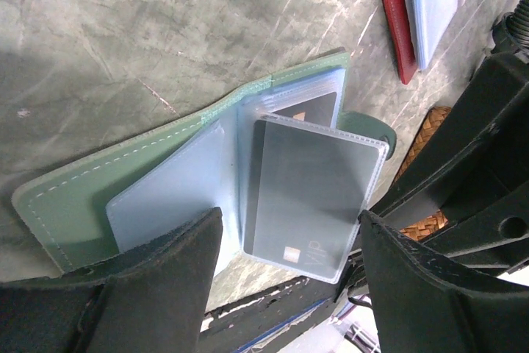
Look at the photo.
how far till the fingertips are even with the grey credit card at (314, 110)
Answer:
5.4cm
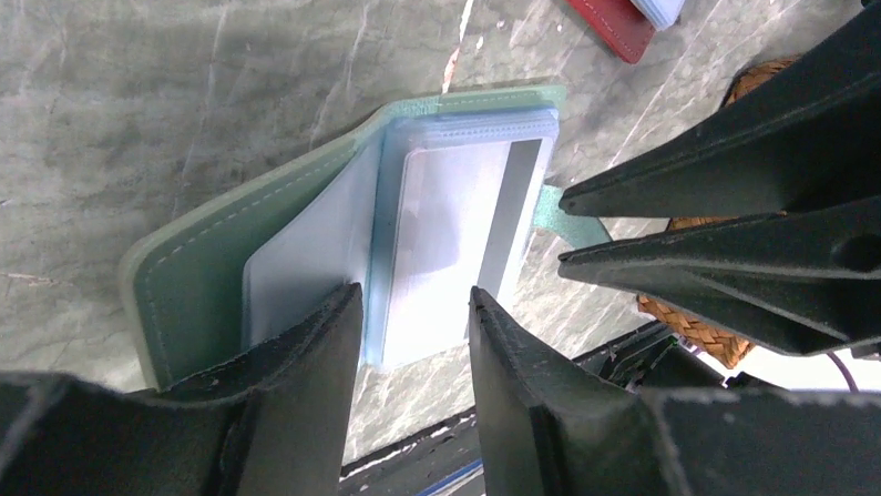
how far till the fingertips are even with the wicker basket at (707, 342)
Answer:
7.6cm
